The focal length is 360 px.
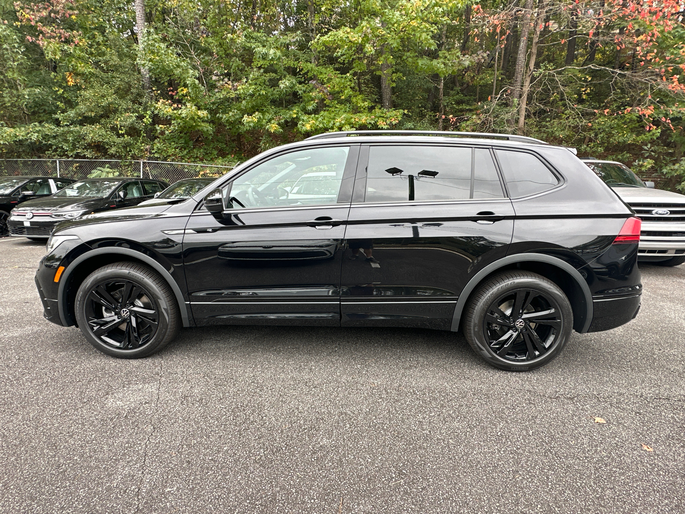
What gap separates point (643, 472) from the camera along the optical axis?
6.19ft

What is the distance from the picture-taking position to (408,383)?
2682 millimetres

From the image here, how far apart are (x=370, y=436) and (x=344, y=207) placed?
5.13ft

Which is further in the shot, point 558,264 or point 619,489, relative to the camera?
point 558,264

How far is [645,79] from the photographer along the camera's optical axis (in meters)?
10.0

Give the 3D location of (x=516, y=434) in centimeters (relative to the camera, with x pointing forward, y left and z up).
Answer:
(216, -104, -106)

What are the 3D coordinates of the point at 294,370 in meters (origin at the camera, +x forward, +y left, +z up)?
(2.84, 0.37, -0.89)

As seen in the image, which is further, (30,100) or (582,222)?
(30,100)

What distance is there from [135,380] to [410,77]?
17.1 metres

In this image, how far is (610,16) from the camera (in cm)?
959

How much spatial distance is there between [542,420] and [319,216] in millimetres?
2006

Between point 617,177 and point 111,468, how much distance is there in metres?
8.48

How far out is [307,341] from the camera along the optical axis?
3318mm

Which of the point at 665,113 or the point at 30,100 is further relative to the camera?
the point at 30,100

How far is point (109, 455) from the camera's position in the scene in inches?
77.4

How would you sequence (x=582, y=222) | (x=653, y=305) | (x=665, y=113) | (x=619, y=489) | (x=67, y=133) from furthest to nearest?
(x=67, y=133), (x=665, y=113), (x=653, y=305), (x=582, y=222), (x=619, y=489)

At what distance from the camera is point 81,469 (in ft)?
6.13

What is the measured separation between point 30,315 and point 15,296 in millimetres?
903

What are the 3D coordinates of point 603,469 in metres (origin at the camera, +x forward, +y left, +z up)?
(1.91, -1.37, -1.12)

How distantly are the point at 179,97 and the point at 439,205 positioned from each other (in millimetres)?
15003

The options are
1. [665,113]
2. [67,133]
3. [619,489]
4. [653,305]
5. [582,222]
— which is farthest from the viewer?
[67,133]

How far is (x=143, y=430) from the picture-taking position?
2.16 m

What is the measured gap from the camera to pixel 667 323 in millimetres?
3834
